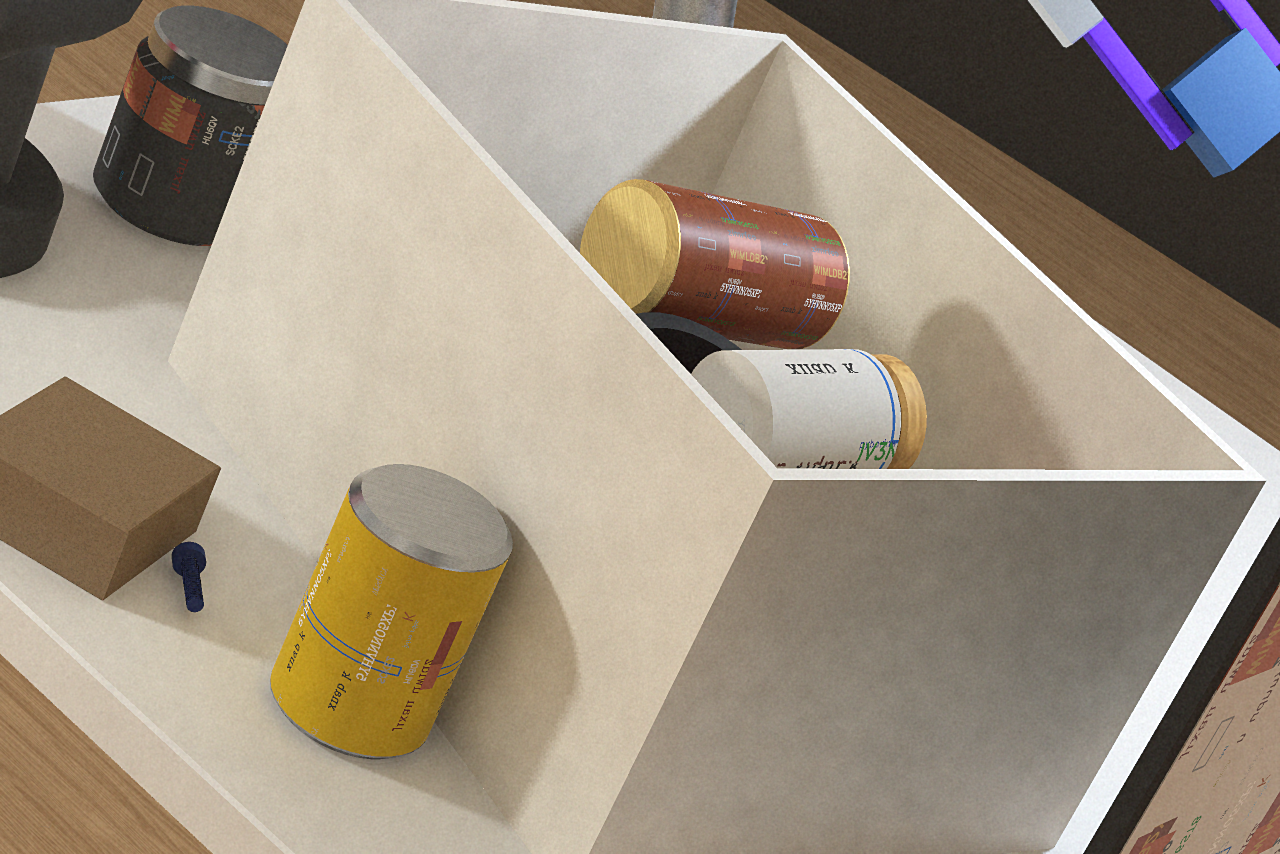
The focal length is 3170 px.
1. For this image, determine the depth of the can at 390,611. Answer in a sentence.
The can at 390,611 has a depth from the camera of 132 cm.
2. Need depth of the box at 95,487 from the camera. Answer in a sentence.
The box at 95,487 has a depth from the camera of 139 cm.
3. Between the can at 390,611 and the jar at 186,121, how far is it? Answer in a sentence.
Going straight from the jar at 186,121 to the can at 390,611 covers 43 cm.
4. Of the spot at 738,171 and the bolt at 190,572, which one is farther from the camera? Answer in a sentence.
Out of the bolt at 190,572 and the spot at 738,171, the one further from the camera is the spot at 738,171.
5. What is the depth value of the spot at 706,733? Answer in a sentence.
Along the camera's viewing axis, the spot at 706,733 is 132 cm out.
